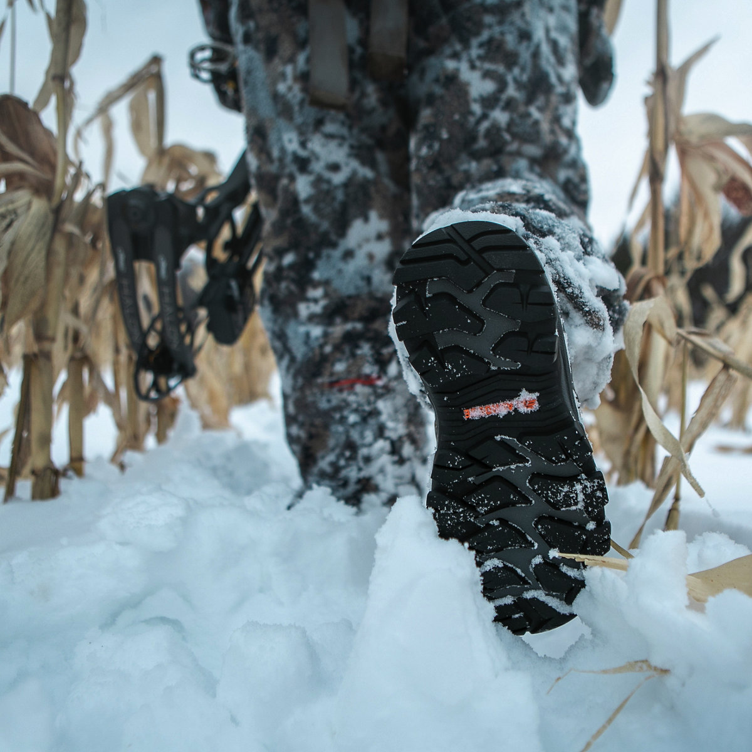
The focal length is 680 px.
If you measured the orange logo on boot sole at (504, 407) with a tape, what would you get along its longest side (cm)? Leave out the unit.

4.9

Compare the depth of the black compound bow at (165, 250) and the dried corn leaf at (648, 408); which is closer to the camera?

dried corn leaf

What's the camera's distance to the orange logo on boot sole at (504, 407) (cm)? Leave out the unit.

45.2

